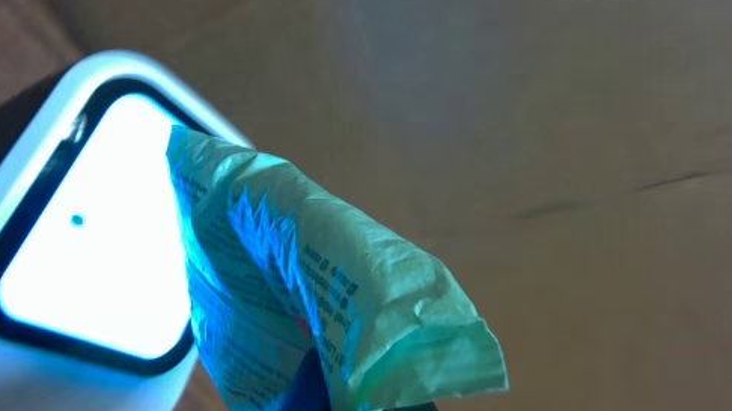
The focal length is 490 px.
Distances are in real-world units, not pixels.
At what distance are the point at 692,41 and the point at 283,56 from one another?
169 mm

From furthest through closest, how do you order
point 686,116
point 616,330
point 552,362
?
1. point 552,362
2. point 616,330
3. point 686,116

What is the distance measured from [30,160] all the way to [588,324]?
261 millimetres

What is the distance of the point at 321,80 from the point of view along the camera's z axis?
23.0 centimetres

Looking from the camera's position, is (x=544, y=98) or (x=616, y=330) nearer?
(x=544, y=98)

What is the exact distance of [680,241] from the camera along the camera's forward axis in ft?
0.734

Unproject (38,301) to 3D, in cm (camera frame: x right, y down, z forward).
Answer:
(-8.8, 2.6, 13.2)

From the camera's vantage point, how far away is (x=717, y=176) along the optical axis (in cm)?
20.3

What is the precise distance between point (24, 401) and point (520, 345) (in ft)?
0.784

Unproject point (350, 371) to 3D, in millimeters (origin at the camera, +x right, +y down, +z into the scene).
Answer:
(-2, 25, 73)

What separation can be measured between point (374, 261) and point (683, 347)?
0.816ft

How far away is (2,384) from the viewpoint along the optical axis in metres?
0.129

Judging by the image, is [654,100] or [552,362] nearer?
[654,100]

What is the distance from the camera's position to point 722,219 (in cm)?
21.2

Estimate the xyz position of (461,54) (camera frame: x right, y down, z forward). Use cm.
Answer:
(4.1, -6.4, 20.7)

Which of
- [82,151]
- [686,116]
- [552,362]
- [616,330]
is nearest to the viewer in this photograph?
[82,151]

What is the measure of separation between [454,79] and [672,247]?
5.14 inches

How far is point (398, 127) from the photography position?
232mm

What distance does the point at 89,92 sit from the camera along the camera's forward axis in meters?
0.141

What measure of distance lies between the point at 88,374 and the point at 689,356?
0.280 m

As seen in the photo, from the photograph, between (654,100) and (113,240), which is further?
(654,100)

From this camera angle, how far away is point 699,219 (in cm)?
21.5

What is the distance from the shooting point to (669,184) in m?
0.211
